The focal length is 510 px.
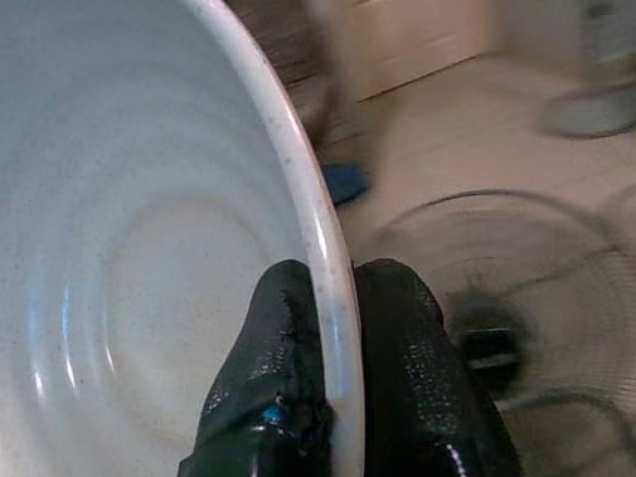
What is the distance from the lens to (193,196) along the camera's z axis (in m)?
0.120

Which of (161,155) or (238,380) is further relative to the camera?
(161,155)

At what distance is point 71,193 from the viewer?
5.38 inches

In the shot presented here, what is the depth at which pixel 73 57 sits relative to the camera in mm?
115

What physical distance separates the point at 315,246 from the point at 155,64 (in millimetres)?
63

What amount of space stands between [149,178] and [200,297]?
0.033 m

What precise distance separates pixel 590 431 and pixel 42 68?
997 mm

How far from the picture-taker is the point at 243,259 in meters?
0.113

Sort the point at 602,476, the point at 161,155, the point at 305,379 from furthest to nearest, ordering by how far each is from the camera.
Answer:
the point at 602,476 → the point at 161,155 → the point at 305,379

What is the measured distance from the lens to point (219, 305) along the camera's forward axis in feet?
0.388

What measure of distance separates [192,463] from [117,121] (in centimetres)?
9.1

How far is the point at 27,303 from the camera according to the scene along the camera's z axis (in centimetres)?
14.6

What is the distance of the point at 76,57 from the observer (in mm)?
115

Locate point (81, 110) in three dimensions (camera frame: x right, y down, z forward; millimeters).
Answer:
(-60, -32, 125)

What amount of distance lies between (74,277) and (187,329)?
0.041 metres

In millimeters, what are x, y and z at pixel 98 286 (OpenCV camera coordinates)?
(-61, 13, 140)

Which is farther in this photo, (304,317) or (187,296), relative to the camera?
(187,296)

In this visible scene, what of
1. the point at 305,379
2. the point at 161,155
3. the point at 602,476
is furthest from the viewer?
the point at 602,476

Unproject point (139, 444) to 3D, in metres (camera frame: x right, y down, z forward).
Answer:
(-0.047, 0.054, 0.132)

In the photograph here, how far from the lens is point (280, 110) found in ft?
0.214

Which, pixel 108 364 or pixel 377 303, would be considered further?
pixel 108 364

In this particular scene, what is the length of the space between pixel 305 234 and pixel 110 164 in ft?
0.271

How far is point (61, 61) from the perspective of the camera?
0.117 meters
